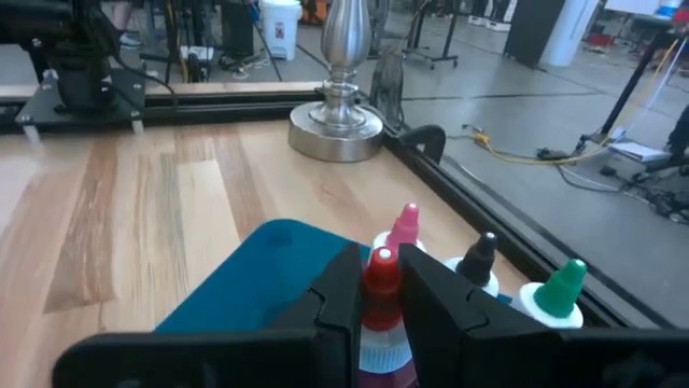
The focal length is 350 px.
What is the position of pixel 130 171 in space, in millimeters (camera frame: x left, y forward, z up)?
(228, 370, 25)

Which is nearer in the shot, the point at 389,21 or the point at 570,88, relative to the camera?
the point at 570,88

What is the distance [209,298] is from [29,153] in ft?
1.140

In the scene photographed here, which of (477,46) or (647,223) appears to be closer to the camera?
(647,223)

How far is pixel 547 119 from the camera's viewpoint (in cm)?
335.0

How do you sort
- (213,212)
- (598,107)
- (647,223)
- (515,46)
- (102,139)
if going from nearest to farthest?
1. (213,212)
2. (102,139)
3. (647,223)
4. (598,107)
5. (515,46)

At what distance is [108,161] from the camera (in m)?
0.380

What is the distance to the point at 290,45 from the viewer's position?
12.619ft

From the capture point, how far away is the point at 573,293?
0.457 feet

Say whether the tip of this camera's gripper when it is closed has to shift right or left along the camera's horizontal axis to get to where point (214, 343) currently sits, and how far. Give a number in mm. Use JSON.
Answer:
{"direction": "left", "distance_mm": 24}

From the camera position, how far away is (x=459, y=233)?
0.350 m

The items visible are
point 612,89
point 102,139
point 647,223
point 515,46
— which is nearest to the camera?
point 102,139

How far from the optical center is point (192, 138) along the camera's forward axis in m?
0.446

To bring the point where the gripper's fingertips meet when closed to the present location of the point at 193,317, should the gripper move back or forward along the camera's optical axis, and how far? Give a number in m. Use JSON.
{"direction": "forward", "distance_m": 0.063}

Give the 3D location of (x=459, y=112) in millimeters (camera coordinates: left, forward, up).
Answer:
(-1051, 3222, 765)

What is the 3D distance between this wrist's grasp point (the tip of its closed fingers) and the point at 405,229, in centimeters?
5.6

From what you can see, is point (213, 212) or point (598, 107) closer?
point (213, 212)

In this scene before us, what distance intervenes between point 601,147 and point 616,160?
174 mm

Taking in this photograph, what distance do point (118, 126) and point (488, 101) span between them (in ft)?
12.250

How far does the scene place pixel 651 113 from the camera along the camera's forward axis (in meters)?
3.196

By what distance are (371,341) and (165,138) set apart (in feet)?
1.408

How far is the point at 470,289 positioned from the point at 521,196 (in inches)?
90.36

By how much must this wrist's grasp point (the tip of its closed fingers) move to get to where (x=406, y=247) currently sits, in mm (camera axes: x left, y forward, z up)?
(-7, -7, 4)

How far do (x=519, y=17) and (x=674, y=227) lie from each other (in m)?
3.809

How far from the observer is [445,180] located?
1.329 feet

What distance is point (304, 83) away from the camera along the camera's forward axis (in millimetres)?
662

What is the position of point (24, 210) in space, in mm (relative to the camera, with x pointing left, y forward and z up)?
(278, 301, -13)
